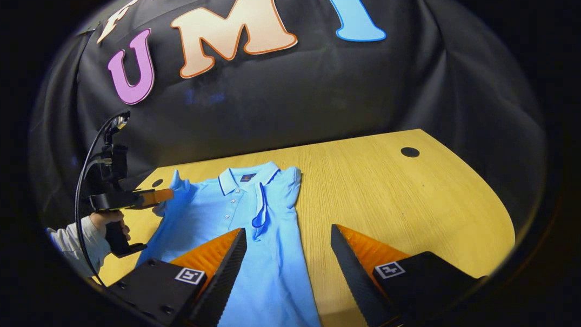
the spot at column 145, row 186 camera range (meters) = 0.49
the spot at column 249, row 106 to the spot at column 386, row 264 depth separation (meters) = 0.39
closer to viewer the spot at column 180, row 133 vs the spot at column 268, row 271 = spot at column 268, row 271
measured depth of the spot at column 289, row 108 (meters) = 0.47
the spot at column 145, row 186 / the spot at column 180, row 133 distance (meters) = 0.29
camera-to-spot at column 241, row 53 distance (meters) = 0.36
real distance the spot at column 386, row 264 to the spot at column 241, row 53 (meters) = 0.53
